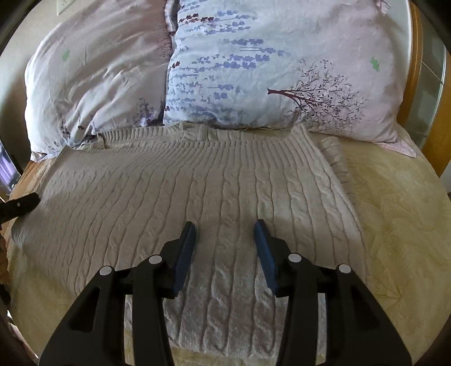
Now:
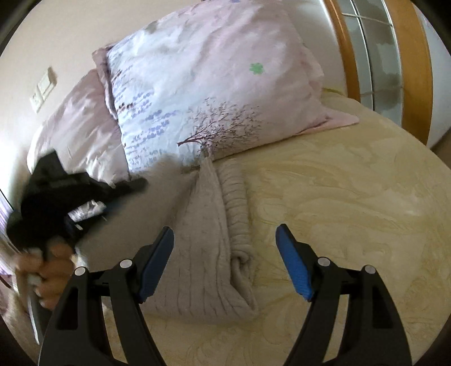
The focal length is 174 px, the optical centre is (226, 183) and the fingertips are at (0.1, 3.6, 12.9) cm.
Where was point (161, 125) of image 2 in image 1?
[253, 58]
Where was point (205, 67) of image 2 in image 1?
[332, 30]
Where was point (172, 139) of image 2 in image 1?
[263, 81]
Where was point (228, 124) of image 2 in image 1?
[337, 100]
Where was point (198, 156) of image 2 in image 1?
[284, 118]
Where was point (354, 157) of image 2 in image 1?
[417, 190]
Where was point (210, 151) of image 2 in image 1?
[301, 118]
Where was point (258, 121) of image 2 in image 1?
[362, 113]
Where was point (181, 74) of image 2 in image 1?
[304, 19]
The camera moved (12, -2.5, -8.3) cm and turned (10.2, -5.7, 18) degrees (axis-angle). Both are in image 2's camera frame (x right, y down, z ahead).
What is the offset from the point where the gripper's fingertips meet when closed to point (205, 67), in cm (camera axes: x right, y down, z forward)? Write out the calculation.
Same point in image 1: (332, 30)
Lens distortion: too large to triangulate
Depth by eye ≈ 23.2 cm
Right of the camera ≈ -3.3 cm
Down from the camera ≈ -18.5 cm
From the fingertips = (right, down, depth) − fingertips = (-3.3, -18.5, 23.2) − (0.1, 3.6, 12.9) = (-3.4, -22.1, 10.3) cm
Between the fingers? no
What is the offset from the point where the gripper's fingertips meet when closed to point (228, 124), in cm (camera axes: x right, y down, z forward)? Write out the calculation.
Same point in image 1: (337, 100)
Lens distortion: too large to triangulate
Depth by eye ≈ 25.9 cm
Right of the camera ≈ 0.4 cm
Down from the camera ≈ -9.2 cm
From the fingertips = (right, down, depth) − fingertips = (0.4, -9.2, 25.9) − (0.1, 3.6, 12.9) = (0.3, -12.8, 13.0) cm
Between the fingers? no
